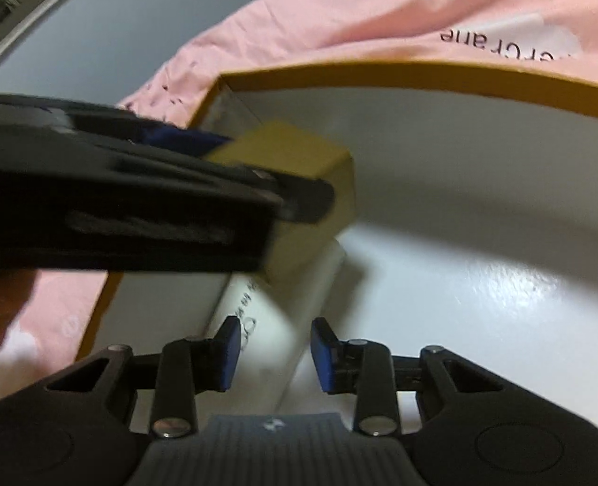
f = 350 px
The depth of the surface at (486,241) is 17.3 cm.
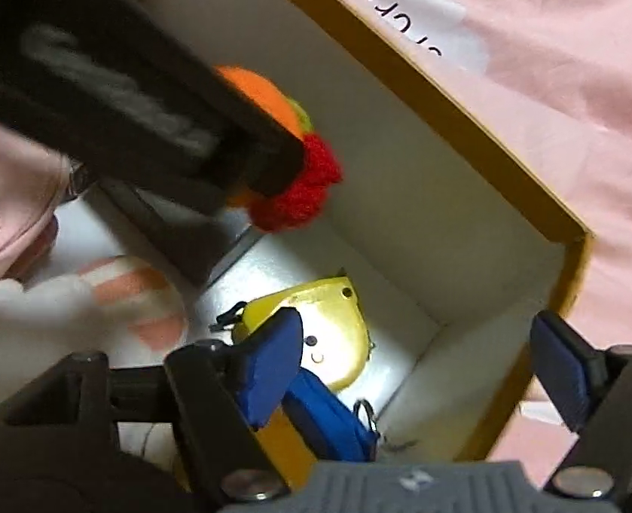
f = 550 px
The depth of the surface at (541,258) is 20.9 cm.
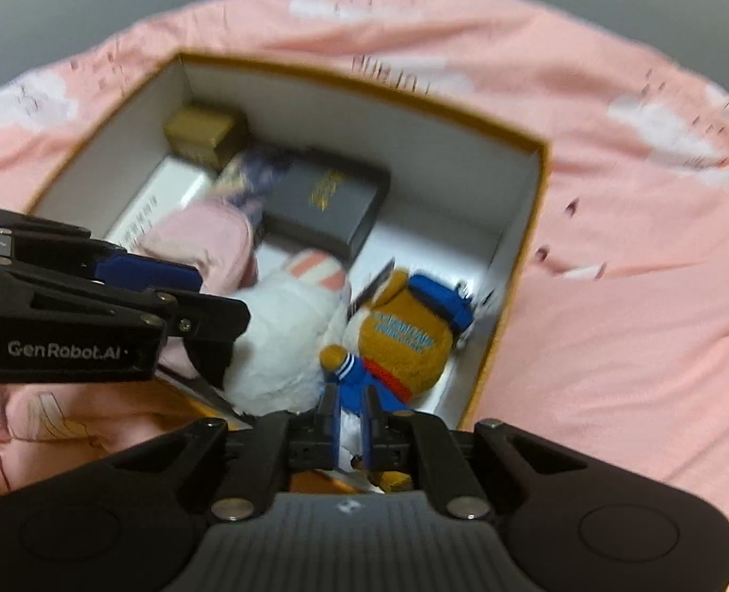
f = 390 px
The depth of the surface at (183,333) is 13.8 cm.
